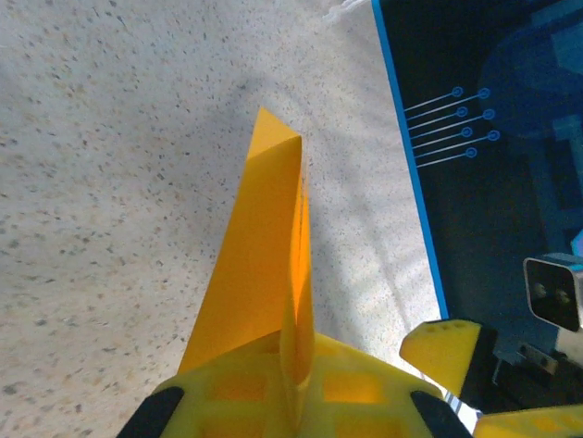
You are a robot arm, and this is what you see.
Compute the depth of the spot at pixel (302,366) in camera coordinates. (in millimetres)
Looks like 71 millimetres.
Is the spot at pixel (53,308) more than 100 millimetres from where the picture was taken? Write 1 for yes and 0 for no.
1
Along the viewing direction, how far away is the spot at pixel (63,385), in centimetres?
15.6 centimetres from the camera.
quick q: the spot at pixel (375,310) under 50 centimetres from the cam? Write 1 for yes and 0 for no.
1
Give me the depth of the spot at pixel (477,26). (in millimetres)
Roughly 614 millimetres.
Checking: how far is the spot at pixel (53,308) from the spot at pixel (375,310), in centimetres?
They're about 33.2 centimetres apart.
